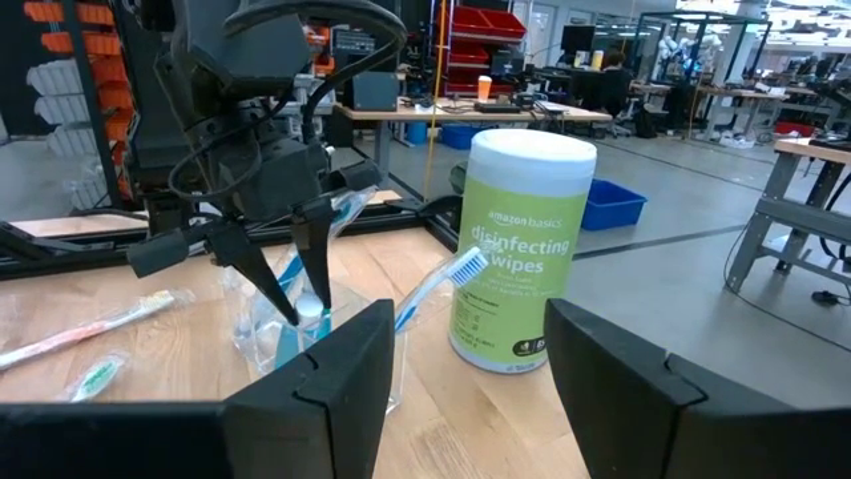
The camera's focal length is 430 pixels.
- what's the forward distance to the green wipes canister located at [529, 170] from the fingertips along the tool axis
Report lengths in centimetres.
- about 22.9 cm
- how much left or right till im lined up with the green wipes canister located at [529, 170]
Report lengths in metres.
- 0.066 m right
